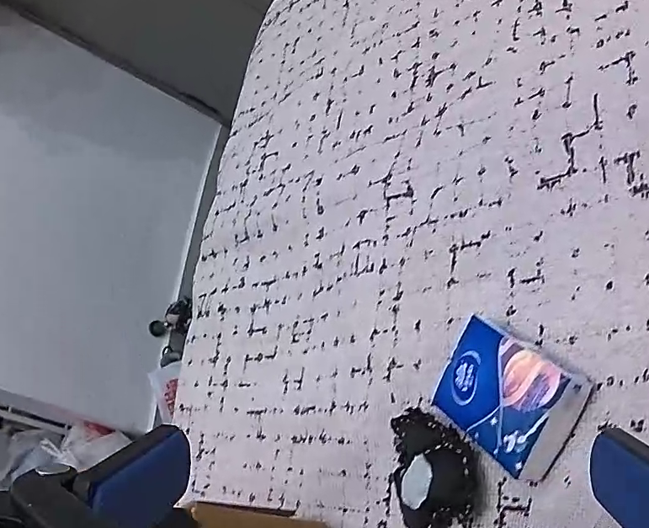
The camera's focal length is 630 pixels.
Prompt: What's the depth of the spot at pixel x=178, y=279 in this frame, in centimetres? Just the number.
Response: 161.3

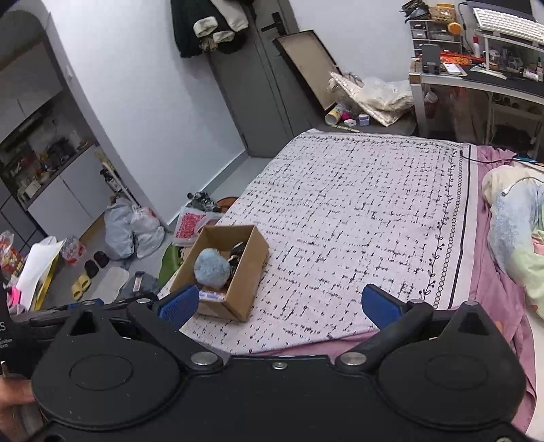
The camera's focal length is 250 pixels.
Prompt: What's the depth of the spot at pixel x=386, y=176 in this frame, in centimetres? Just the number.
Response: 65.3

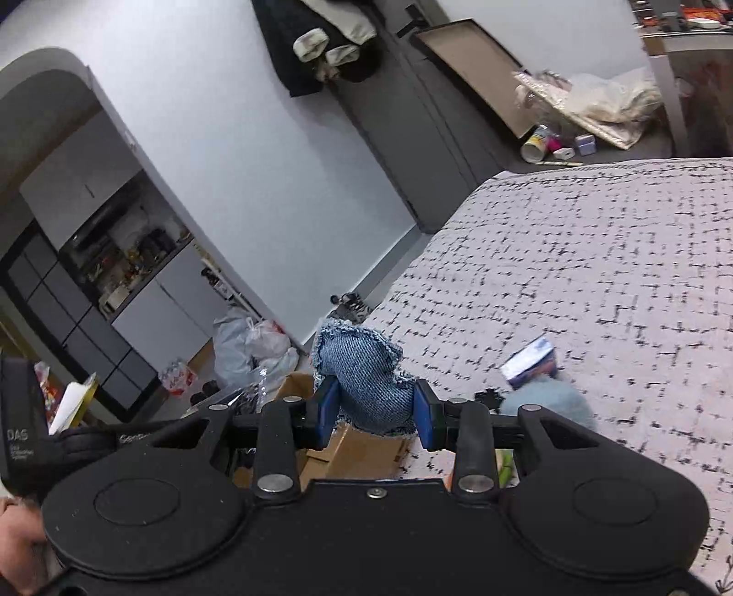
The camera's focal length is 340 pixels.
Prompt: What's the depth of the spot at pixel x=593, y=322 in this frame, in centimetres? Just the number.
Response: 31.2

